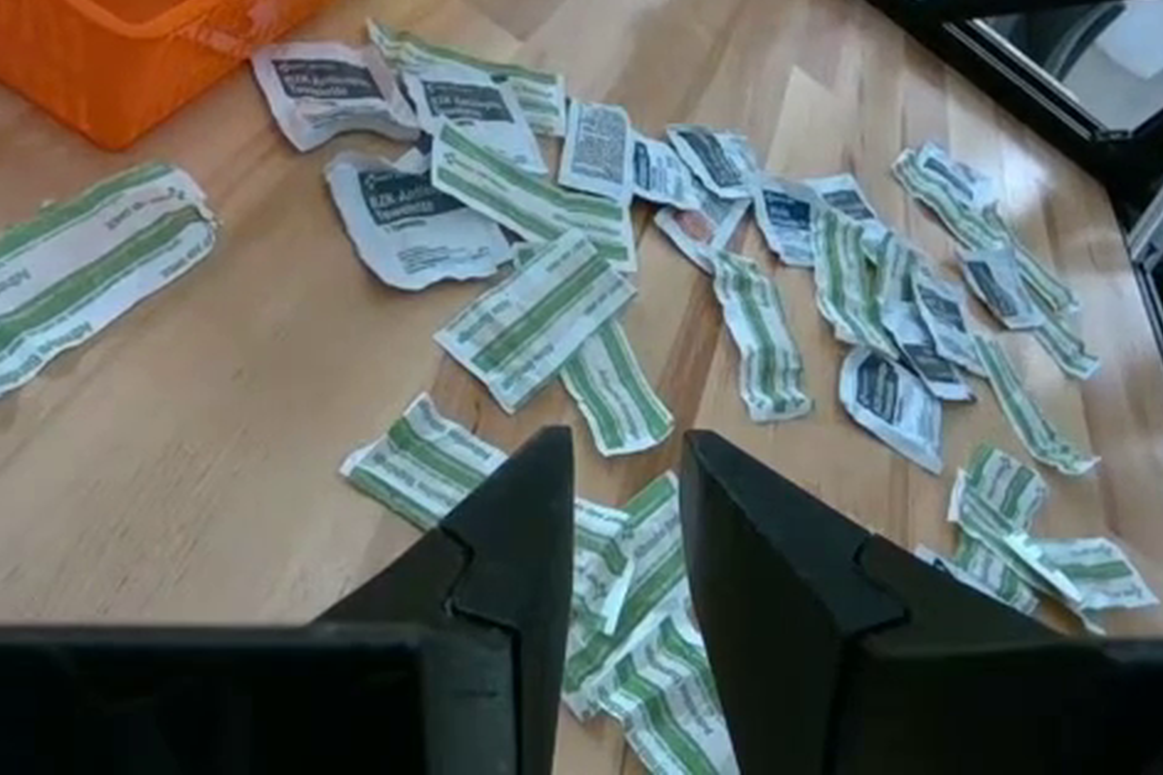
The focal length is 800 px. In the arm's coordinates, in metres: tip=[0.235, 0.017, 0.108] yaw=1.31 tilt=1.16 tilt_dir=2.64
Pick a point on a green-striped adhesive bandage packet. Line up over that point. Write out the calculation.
Green-striped adhesive bandage packet: pixel (13, 304)
Spot straight below the gripper: (361, 713)
Error right in the picture ~ -0.105 m
Error up in the picture ~ 0.078 m
Picture right, in the arm's axes = (cos(yaw), sin(yaw)) = (cos(1.31), sin(1.31)) = (0.258, 0.966)
Picture up, in the arm's axes = (-sin(yaw), cos(yaw)) = (-0.966, 0.258)
Move = error right * picture right + error up * picture up = -0.105 * (0.258, 0.966) + 0.078 * (-0.966, 0.258) = (-0.102, -0.081) m
New position = tip + move = (0.235, 0.017) + (-0.102, -0.081) = (0.133, -0.064) m
Length of the move = sqrt((-0.102)**2 + (-0.081)**2) = 0.130 m
Lined up to begin with (within 0.02 m)? 0.130 >= 0.02, so no
